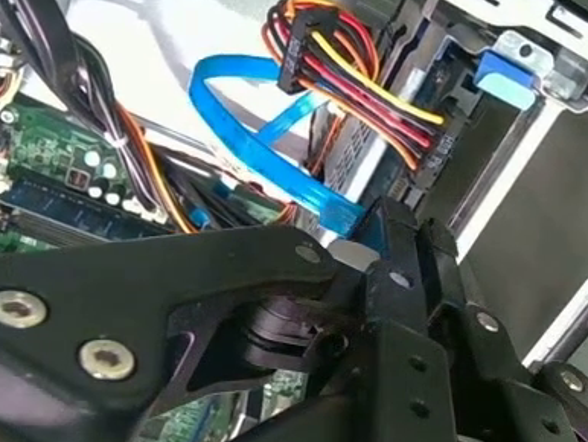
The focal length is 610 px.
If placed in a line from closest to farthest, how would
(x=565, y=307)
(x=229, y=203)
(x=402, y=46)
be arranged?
1. (x=565, y=307)
2. (x=402, y=46)
3. (x=229, y=203)

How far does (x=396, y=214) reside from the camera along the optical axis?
0.152 meters

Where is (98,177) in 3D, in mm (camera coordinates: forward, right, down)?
(334, -102, -22)

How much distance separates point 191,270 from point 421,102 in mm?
107

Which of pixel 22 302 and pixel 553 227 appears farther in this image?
pixel 553 227

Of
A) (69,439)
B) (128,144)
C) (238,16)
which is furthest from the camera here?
(238,16)

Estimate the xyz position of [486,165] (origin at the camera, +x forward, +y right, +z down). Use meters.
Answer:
(0.182, 0.059, -0.017)

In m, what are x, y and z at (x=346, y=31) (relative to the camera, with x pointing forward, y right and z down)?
(0.205, 0.018, -0.062)

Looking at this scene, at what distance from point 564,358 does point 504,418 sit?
112 mm

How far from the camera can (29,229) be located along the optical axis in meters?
0.342

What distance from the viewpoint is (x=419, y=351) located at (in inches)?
3.67

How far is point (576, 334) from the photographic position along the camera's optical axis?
0.612 feet

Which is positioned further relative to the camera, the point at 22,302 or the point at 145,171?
the point at 145,171

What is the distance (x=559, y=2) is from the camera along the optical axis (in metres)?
0.145

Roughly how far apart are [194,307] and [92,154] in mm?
254

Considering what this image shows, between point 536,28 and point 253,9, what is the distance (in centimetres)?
19.2

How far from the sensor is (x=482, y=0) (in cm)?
14.7

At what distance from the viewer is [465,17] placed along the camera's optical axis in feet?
0.563

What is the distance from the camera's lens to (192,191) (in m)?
0.283

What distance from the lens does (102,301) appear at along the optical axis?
0.268 feet

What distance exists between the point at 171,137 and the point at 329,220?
0.660ft

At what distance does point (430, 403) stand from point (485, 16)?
0.105 m

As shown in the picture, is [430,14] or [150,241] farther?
[430,14]
